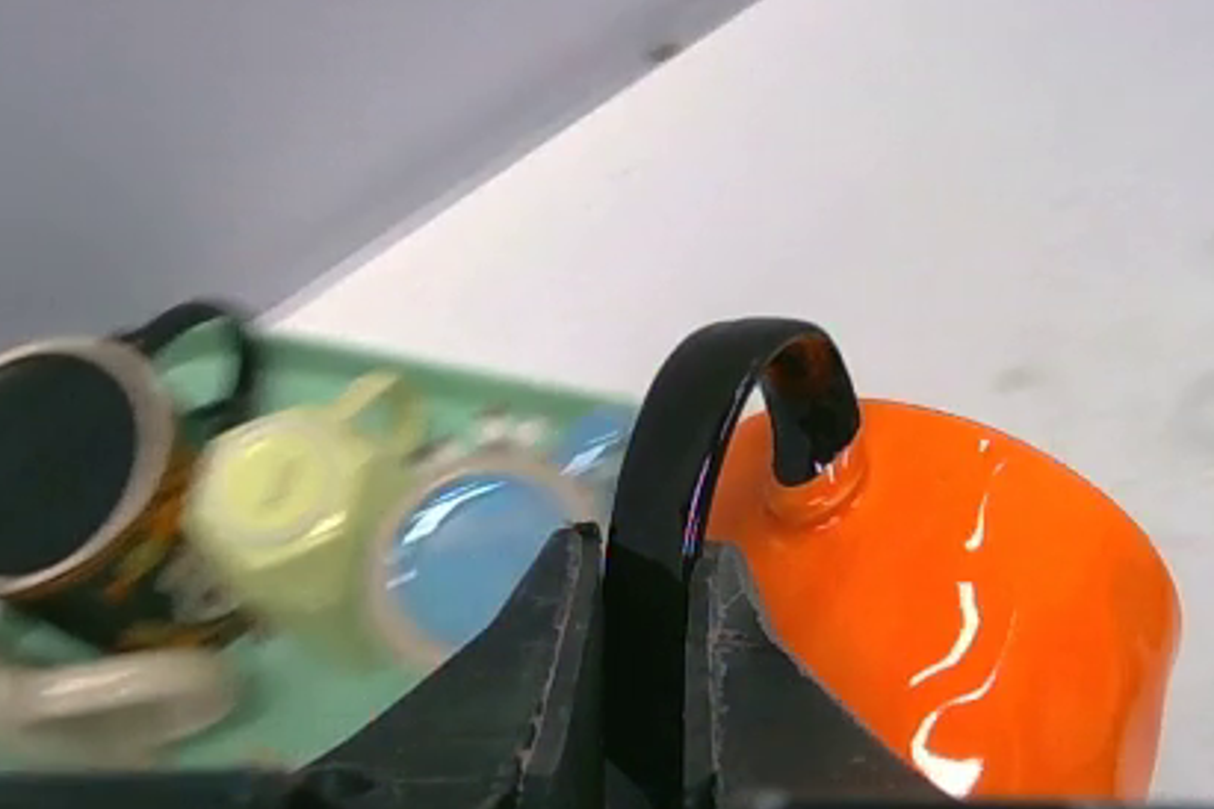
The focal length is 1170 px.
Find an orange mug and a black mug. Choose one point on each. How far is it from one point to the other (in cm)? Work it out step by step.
Orange mug: pixel (952, 580), depth ≈ 16.8 cm
Black mug: pixel (45, 467), depth ≈ 41.7 cm
Gap in the image plane ≈ 27.2 cm
Depth gap = 41.7 - 16.8 = 24.9 cm
Straight-line distance = sqrt(gap in the image plane^2 + depth gap^2) = sqrt(27.2^2 + 24.9^2) = 36.9 cm
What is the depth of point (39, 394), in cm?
43.1
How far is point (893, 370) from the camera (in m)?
0.536
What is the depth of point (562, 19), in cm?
57.5
